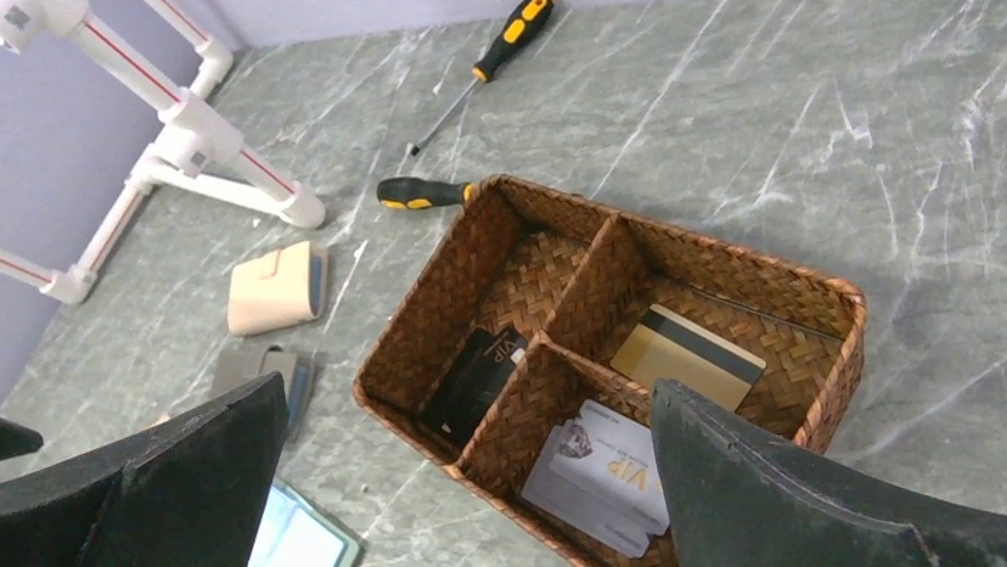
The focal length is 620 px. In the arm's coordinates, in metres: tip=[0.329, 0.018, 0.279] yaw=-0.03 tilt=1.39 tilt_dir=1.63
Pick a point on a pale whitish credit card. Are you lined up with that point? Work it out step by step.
Pale whitish credit card: pixel (551, 493)
Going straight down, the gripper lands at: (696, 542)
Offset right in the picture ≈ -0.086 m
Offset up in the picture ≈ 0.035 m
Picture right, in the arm's axes = (cos(yaw), sin(yaw)) = (cos(-0.03), sin(-0.03)) = (1.000, -0.030)
Picture up, in the arm's axes = (-sin(yaw), cos(yaw)) = (0.030, 1.000)
Move = offset right × picture right + offset up × picture up = -0.086 × (1.000, -0.030) + 0.035 × (0.030, 1.000) = (-0.085, 0.038) m
New position = tip + move = (0.329, 0.018) + (-0.085, 0.038) = (0.244, 0.056) m
Length of the move = √((-0.085)² + 0.038²) = 0.093 m
Lined up (within 0.02 m)? 0.093 ≥ 0.02, so no
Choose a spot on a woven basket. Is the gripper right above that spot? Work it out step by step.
Woven basket: pixel (551, 264)
Going straight down, the gripper lands at: (696, 542)
Offset right in the picture ≈ -0.076 m
Offset up in the picture ≈ 0.209 m
Picture right, in the arm's axes = (cos(yaw), sin(yaw)) = (cos(-0.03), sin(-0.03)) = (1.000, -0.030)
Picture up, in the arm's axes = (-sin(yaw), cos(yaw)) = (0.030, 1.000)
Move = offset right × picture right + offset up × picture up = -0.076 × (1.000, -0.030) + 0.209 × (0.030, 1.000) = (-0.070, 0.211) m
New position = tip + move = (0.329, 0.018) + (-0.070, 0.211) = (0.259, 0.229) m
Length of the move = √((-0.070)² + 0.211²) = 0.222 m
Lined up (within 0.02 m)? 0.222 ≥ 0.02, so no
